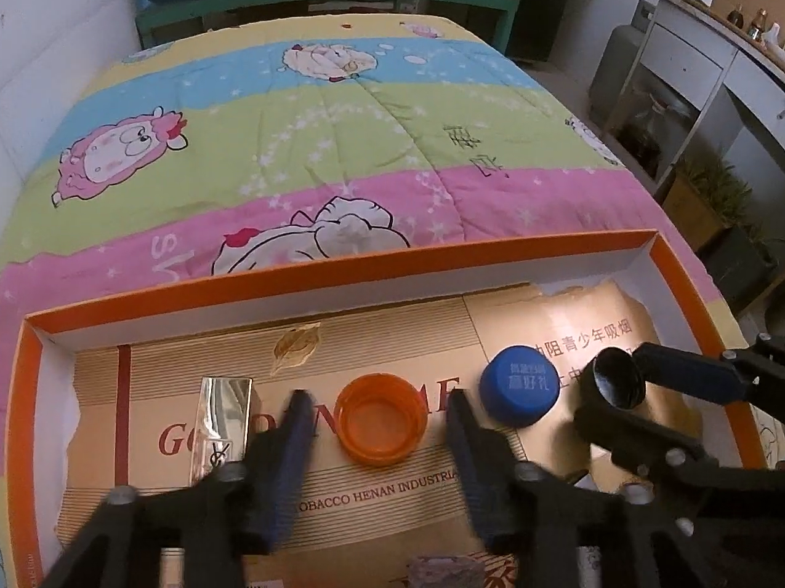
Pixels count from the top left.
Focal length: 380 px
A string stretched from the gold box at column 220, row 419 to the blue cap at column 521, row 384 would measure 10.1cm.
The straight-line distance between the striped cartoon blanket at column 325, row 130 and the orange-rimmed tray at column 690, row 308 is 23.8cm.
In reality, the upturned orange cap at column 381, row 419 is 3.0cm wide.
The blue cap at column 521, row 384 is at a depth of 12.6cm.
